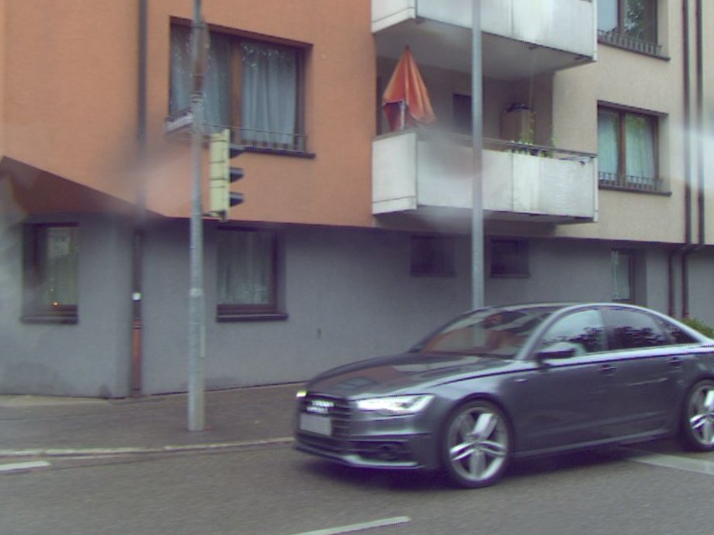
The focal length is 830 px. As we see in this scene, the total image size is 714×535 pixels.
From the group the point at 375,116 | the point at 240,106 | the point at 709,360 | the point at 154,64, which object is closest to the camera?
the point at 709,360

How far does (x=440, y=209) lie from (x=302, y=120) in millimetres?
2923

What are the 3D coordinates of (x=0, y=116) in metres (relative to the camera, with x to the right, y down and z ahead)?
(-4.34, -1.76, 9.79)

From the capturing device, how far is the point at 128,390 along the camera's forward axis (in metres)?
11.1

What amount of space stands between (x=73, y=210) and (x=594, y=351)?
7204mm

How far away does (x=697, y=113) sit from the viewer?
18.7 m

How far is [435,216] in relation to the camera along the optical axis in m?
14.0

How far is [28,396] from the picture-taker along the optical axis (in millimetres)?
10721

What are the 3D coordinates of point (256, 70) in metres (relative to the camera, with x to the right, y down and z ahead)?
(-1.55, -2.88, 12.50)

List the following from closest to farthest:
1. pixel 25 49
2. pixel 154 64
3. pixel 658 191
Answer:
pixel 25 49 → pixel 154 64 → pixel 658 191

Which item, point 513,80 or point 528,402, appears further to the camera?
point 513,80

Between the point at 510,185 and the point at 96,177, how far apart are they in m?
6.68

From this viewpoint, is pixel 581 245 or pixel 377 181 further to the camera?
pixel 581 245

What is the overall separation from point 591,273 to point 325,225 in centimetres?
661

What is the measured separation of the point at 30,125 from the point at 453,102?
10.1 meters

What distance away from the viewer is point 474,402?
6.58 metres

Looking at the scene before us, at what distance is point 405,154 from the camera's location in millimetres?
12374

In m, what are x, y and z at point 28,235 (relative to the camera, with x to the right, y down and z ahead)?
(-4.71, -0.44, 11.56)

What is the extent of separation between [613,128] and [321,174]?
302 inches

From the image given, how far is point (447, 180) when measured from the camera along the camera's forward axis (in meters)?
12.9

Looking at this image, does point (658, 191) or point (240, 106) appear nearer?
point (240, 106)

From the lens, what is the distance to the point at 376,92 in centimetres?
1451

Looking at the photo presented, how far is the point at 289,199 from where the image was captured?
1222 cm
